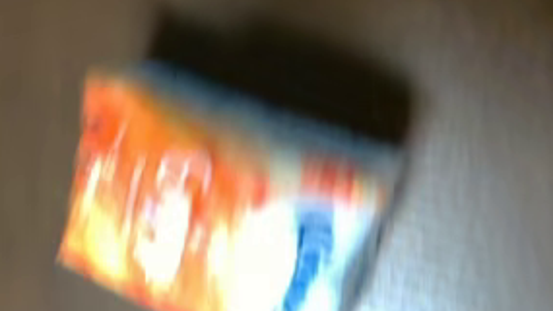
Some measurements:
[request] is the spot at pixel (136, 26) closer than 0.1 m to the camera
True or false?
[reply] false
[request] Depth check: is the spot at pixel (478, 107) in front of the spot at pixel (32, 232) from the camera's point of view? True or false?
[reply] true
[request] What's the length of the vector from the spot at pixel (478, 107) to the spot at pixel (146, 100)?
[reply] around 0.07 m
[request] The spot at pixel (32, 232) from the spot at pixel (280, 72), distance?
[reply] around 0.10 m
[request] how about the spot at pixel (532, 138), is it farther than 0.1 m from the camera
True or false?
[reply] true
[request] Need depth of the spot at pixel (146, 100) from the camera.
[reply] around 0.14 m
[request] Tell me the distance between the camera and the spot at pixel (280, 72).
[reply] around 0.16 m
